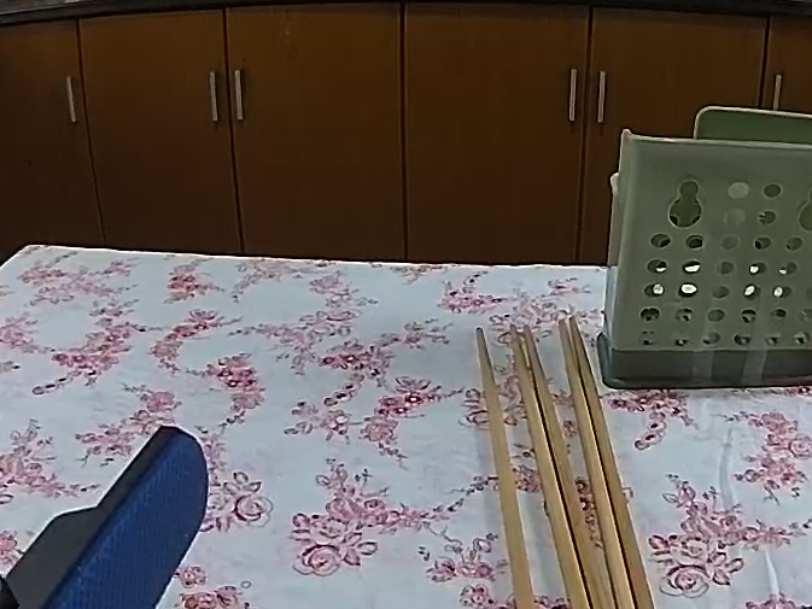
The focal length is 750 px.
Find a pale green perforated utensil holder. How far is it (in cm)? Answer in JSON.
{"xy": [730, 251], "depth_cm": 36.2}
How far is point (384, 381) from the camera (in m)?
0.390
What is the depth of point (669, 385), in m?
0.393
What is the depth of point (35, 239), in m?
1.576
